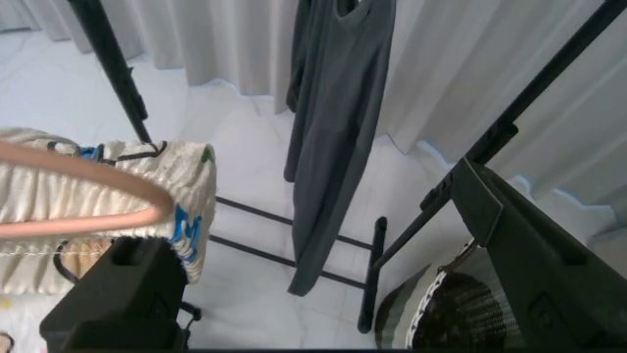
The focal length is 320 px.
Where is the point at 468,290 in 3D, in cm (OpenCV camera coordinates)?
(49.6, 35.8, 98.1)

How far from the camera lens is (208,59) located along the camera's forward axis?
139.3 cm

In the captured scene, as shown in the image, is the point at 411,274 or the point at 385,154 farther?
the point at 385,154

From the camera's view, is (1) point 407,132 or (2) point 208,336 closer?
(2) point 208,336

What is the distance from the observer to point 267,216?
1156 mm

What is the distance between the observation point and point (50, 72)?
1.376 m

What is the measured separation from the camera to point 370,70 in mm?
307

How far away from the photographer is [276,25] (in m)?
1.130

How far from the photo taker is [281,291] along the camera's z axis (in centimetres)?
102.1

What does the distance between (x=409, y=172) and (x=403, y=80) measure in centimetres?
40.2

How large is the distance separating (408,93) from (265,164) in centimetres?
62.2

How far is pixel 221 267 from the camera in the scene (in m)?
1.036

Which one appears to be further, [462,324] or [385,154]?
[385,154]

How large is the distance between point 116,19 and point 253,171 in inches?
34.69

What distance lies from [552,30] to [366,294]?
96.4 centimetres

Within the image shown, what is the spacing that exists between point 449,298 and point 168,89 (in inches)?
55.57

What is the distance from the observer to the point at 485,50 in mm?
993

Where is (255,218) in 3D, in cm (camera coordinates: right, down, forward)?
(-20.3, 15.0, 114.7)

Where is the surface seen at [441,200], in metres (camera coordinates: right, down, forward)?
(0.273, 0.050, 0.659)

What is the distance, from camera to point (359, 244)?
114.5 centimetres

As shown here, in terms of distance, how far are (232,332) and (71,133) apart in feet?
3.281
